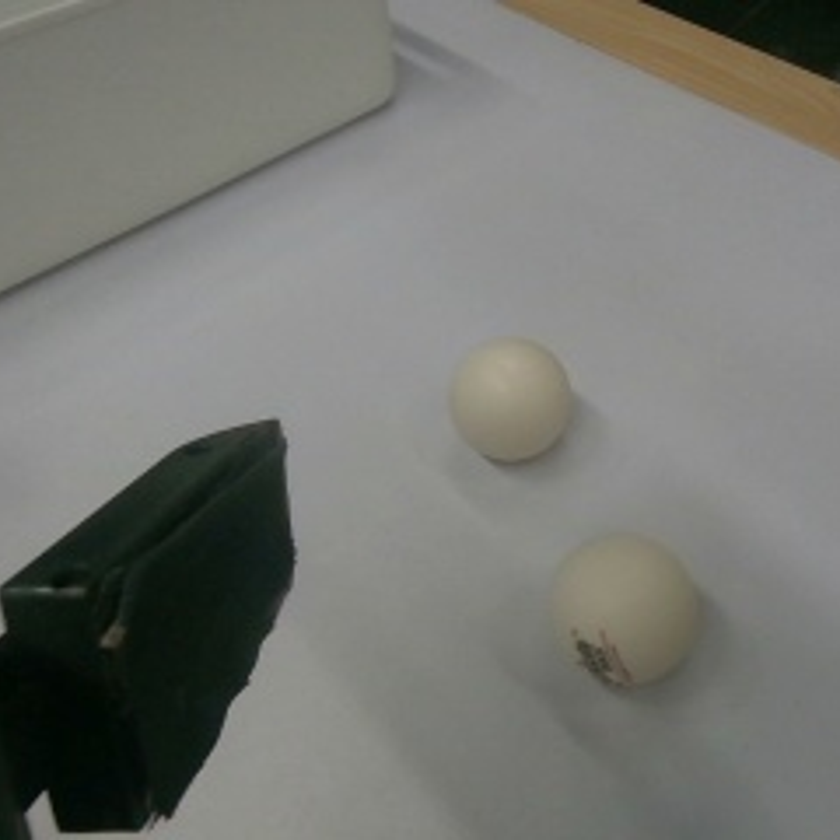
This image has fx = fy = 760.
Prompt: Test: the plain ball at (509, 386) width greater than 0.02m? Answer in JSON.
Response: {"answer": true}

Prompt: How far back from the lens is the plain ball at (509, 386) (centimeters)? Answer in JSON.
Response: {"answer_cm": 23.1}

